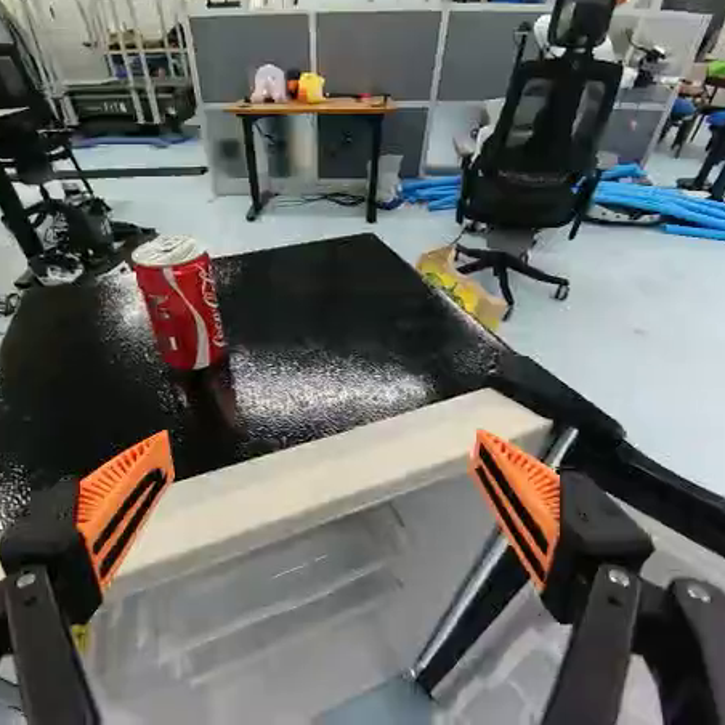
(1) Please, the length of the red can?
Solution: Roughly 0.112 m
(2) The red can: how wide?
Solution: Roughly 0.055 m
